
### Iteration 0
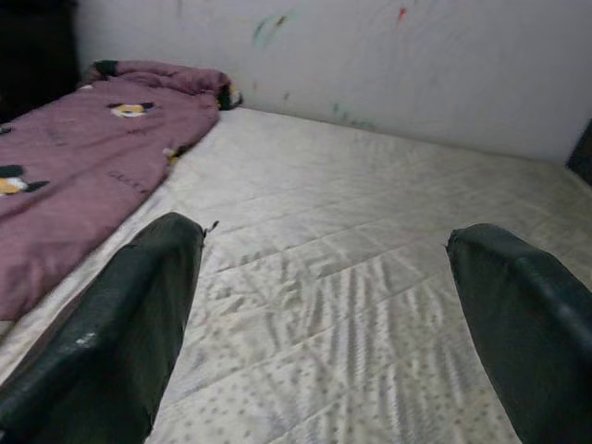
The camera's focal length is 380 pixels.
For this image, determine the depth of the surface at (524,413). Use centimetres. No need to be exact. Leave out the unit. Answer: 7
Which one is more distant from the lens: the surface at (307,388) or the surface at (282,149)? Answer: surface at (282,149)
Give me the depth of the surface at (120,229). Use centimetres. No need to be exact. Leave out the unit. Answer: 69
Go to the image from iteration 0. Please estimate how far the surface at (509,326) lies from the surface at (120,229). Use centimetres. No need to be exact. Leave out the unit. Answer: 72
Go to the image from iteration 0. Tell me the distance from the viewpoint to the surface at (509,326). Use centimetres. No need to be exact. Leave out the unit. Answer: 8

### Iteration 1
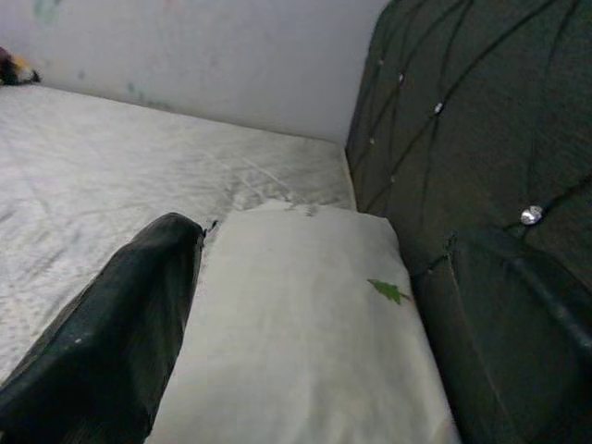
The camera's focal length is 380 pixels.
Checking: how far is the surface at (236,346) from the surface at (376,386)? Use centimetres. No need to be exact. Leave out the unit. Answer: 14
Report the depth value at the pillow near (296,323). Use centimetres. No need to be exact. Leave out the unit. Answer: 40
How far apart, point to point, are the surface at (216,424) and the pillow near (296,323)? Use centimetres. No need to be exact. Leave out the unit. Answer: 12
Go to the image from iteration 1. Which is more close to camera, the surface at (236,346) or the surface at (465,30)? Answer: surface at (236,346)
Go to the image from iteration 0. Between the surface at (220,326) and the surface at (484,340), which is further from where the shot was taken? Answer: surface at (220,326)
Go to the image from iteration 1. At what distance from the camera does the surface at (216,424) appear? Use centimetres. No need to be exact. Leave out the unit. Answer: 32
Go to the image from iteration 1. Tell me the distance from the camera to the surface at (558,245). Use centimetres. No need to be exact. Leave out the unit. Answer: 29
